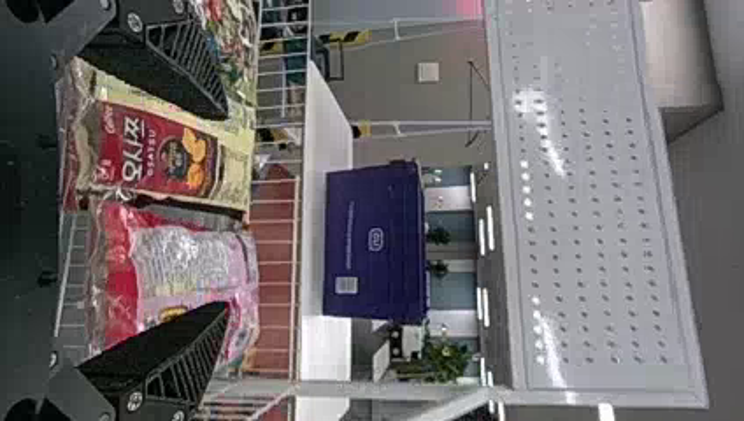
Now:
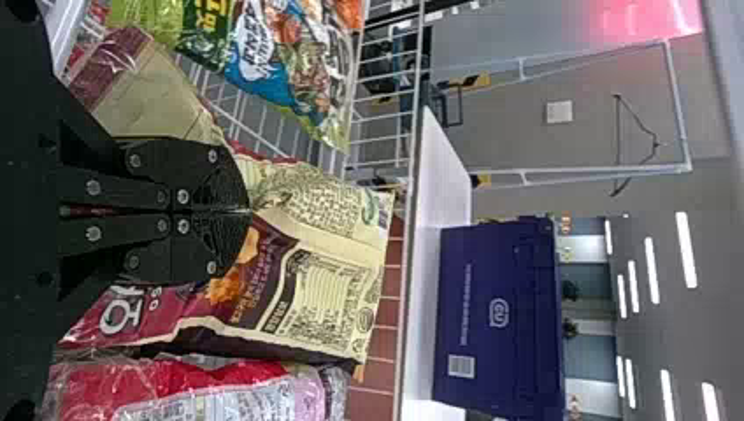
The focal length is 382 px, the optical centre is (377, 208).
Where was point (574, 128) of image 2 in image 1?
[440, 88]
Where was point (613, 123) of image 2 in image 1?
[469, 85]
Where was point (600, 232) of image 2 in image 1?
[467, 183]
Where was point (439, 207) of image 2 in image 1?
[324, 155]
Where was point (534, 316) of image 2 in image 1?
[402, 239]
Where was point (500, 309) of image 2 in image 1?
[377, 236]
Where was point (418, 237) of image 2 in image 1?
[307, 179]
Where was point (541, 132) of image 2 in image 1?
[413, 89]
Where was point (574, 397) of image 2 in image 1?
[443, 324]
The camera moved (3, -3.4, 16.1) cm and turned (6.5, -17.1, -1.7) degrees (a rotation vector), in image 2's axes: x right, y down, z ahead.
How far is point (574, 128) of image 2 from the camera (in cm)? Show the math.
Match in image 1: (440, 88)
Lens distortion: small
Corrected for the turn = (440, 88) rotated by (-6.5, 17.1, 1.7) degrees = (567, 129)
Shift in x = 567 - 574 = -7 px, too small to triangulate
Depth by eye ≈ 197.7 cm
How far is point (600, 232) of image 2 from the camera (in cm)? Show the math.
Match in image 1: (467, 183)
Lens distortion: small
Corrected for the turn = (467, 183) rotated by (-6.5, 17.1, 1.7) degrees = (601, 231)
Shift in x = 601 - 600 = 1 px, too small to triangulate
Depth by eye ≈ 708.8 cm
